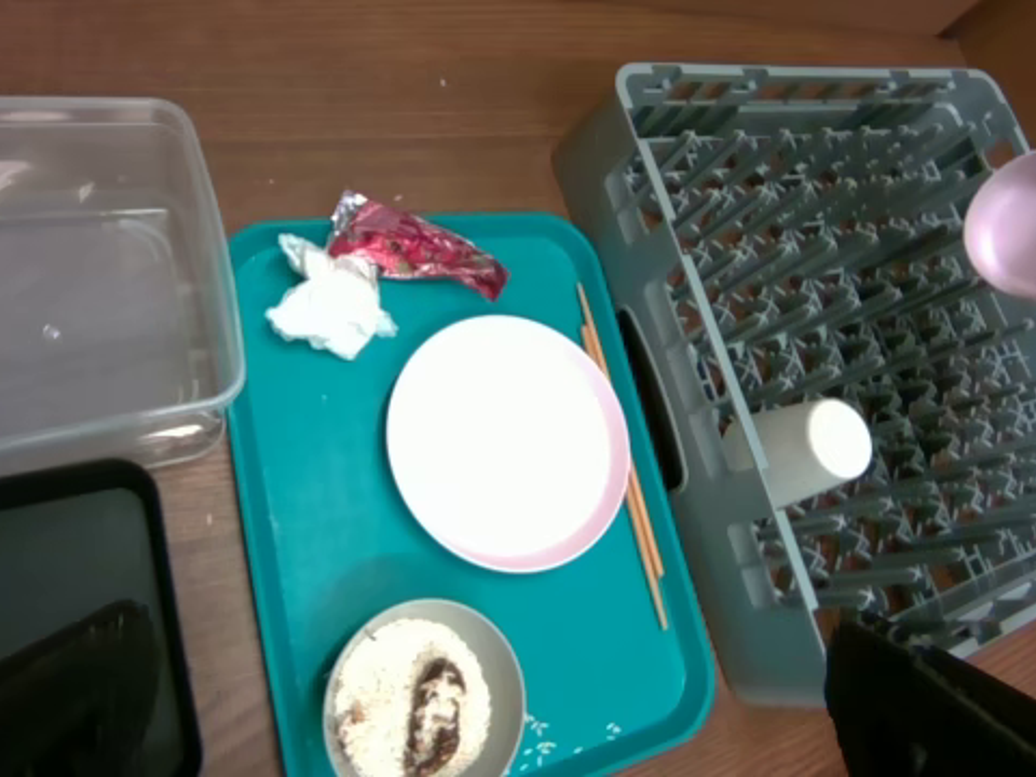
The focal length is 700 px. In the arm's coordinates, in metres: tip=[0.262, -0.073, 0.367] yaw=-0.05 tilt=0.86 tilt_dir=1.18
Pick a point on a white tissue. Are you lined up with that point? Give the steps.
White tissue: at (329, 314)
Spot straight below the gripper: (269, 633)
Offset right in the image ~ 0.015 m
Offset up in the image ~ 0.204 m
Image right, in the arm's axes = (cos(yaw), sin(yaw)) = (cos(-0.05), sin(-0.05)) = (0.999, -0.050)
Image up, in the arm's axes = (-sin(yaw), cos(yaw)) = (0.050, 0.999)
Move = offset right * image right + offset up * image up = 0.015 * (0.999, -0.050) + 0.204 * (0.050, 0.999) = (0.025, 0.203) m
Target = tip + move = (0.262, -0.073) + (0.025, 0.203) = (0.287, 0.130) m
Length of the move = sqrt(0.025**2 + 0.203**2) = 0.205 m
Lined up (within 0.02 m)? 0.205 >= 0.02, so no
